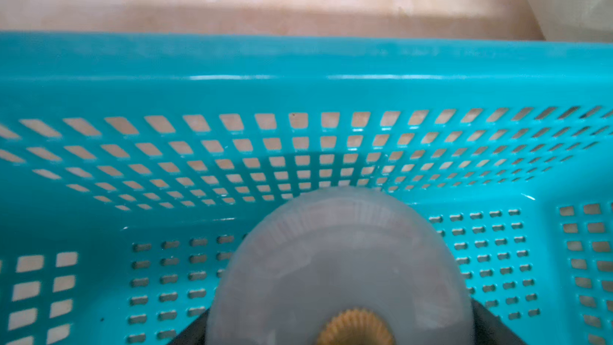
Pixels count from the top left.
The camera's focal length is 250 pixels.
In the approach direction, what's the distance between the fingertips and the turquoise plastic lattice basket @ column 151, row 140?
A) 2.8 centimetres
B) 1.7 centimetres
B

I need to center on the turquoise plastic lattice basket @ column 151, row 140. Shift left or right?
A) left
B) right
A

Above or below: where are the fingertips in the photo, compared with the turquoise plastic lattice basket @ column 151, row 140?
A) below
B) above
A

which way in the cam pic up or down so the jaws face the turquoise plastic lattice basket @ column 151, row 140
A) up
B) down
A

